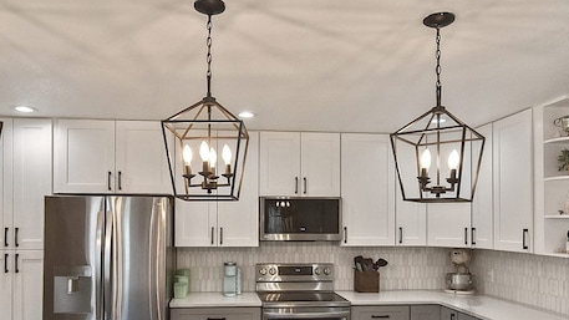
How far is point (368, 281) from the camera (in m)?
4.30
